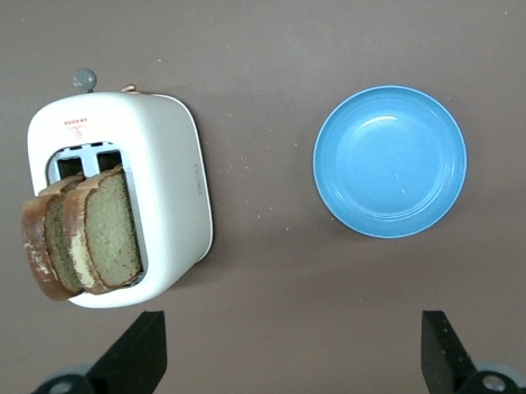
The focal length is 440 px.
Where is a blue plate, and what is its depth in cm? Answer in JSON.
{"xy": [388, 161], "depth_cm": 58.1}
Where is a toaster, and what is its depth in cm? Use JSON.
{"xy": [163, 174], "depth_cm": 45.5}
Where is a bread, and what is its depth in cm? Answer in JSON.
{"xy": [85, 241], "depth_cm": 37.5}
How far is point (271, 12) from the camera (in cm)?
57.6
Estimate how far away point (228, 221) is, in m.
0.600
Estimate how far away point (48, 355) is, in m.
0.624
